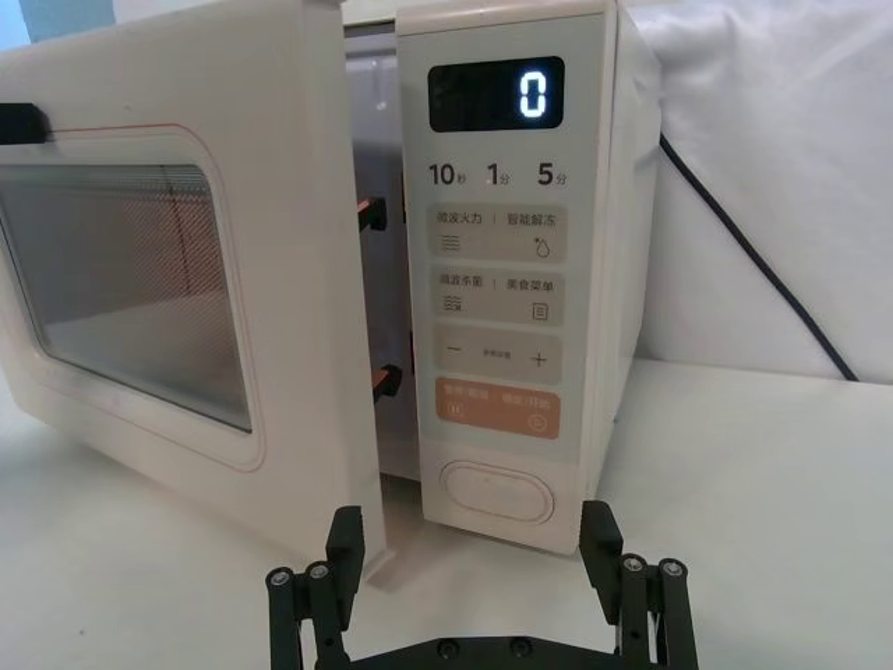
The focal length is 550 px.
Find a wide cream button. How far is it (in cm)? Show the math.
Pixel: (497, 492)
Edges: (439, 478), (552, 504)
Apparent size = √((552 − 439)² + (504 − 478)²) = 116 px
Physical size ≈ 5.7 cm
Depth = focal length × physical size ÷ apparent size = 550 × 5.7 ÷ 116 = 27.0 cm
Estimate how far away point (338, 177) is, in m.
0.176
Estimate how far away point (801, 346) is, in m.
0.462
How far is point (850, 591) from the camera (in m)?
0.257
